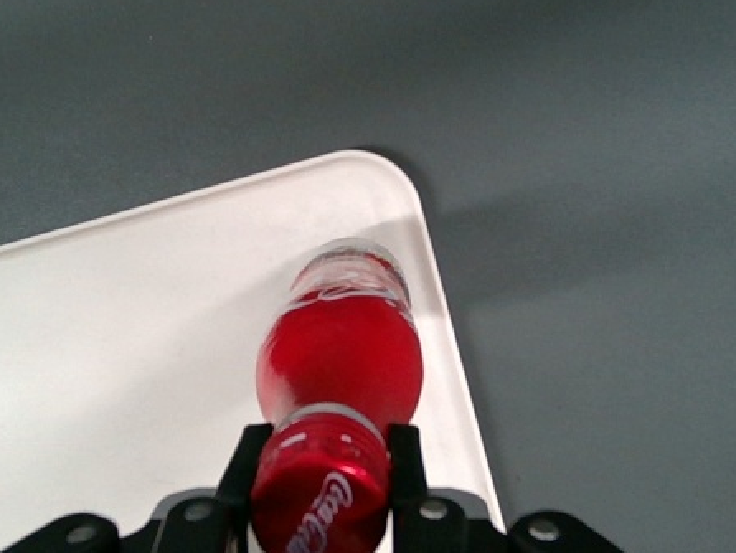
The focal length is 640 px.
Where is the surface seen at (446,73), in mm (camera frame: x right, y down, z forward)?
(38, -99, 305)

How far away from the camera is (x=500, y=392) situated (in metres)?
0.349

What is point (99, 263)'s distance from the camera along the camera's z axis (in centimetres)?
33.0

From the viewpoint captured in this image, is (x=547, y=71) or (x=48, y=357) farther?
(x=48, y=357)

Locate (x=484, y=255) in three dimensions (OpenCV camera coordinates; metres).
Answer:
(0.060, -0.011, 0.329)

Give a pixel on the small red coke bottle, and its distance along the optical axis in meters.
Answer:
(339, 359), 0.171 meters

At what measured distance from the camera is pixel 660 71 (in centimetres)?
30.5

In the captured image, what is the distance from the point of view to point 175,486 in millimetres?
364

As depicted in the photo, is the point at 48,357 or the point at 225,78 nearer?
the point at 225,78

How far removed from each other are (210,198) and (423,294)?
120 millimetres

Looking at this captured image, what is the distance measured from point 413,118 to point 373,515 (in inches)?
8.93

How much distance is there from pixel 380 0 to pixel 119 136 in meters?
0.145

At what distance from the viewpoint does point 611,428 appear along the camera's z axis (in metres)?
0.355

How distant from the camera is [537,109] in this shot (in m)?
0.310

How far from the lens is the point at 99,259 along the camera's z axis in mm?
330

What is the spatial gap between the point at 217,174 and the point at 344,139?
0.067 metres

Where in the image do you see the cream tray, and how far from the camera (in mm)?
(58, 359), 344 mm

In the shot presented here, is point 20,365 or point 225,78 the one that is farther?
point 20,365

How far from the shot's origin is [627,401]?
0.350 metres
